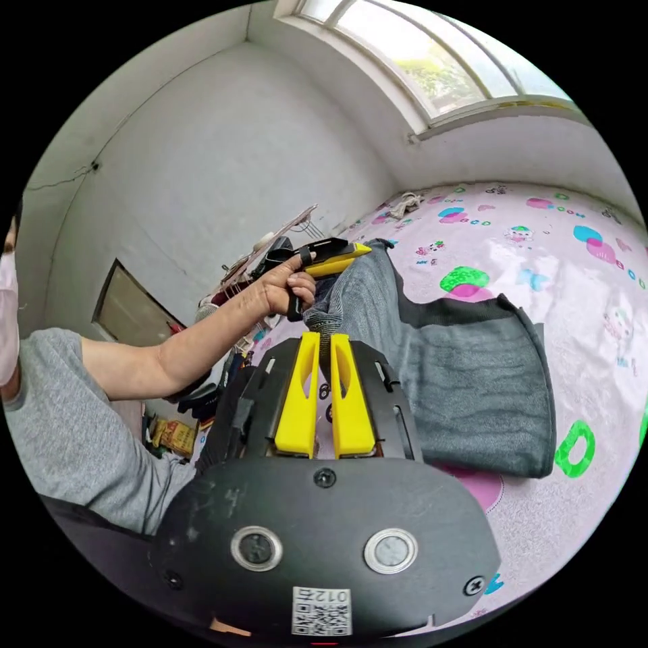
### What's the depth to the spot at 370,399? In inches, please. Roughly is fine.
~3 inches.

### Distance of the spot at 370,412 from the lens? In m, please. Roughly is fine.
~0.07 metres.

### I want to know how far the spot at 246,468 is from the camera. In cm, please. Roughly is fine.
~4 centimetres.

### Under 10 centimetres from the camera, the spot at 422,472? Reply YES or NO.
YES.

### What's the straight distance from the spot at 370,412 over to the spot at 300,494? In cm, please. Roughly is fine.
~4 centimetres.

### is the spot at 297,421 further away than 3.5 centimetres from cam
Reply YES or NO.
YES.

